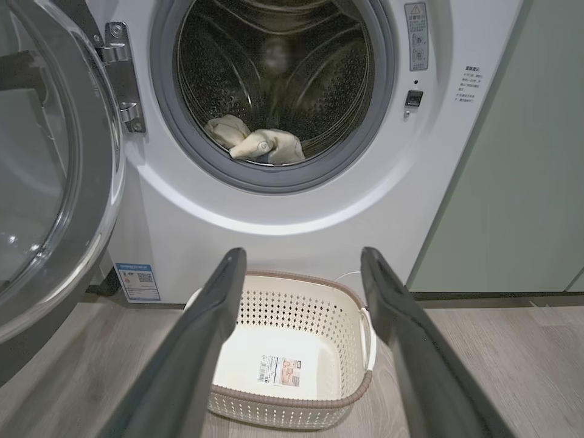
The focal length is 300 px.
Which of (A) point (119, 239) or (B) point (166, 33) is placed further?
(A) point (119, 239)

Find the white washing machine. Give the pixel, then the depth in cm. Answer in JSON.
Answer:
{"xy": [305, 213], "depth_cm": 52.3}

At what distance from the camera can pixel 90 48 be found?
0.23 metres

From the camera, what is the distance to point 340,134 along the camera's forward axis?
18.53 inches

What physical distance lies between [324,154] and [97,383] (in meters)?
0.57

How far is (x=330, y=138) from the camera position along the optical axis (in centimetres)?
48.8

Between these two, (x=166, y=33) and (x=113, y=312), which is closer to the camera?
(x=166, y=33)

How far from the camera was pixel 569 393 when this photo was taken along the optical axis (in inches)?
21.65

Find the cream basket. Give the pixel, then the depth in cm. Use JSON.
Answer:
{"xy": [342, 298], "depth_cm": 54.8}

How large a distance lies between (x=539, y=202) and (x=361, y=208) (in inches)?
12.74

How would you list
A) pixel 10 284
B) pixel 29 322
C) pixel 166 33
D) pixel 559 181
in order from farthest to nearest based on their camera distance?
pixel 559 181 → pixel 166 33 → pixel 10 284 → pixel 29 322

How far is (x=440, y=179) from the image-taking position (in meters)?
0.47

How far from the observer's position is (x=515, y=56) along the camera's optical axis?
0.36 m

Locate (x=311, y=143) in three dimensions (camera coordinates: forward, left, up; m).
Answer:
(0.522, -0.035, 0.133)

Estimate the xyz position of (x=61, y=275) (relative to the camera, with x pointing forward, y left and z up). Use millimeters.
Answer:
(261, 200, -49)

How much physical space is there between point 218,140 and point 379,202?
0.972ft

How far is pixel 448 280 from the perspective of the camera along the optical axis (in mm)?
617

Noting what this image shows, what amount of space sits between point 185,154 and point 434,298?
0.65m

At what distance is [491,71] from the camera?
368 mm
